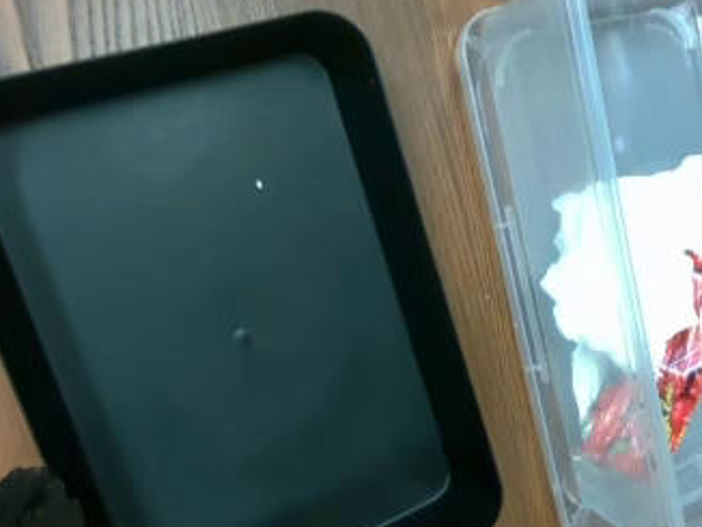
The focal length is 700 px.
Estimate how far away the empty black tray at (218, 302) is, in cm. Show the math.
Actual size ≈ 19.4 cm
Edges: (20, 398), (436, 272)
Size in pixels = √((436 - 20)² + (398 - 272)²) = 435 px
Depth = focal length × actual size / size in pixels = 700 × 19.4 / 435 = 31.2 cm
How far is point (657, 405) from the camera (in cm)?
31.6
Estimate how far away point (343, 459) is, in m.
0.361
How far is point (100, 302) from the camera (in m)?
0.315
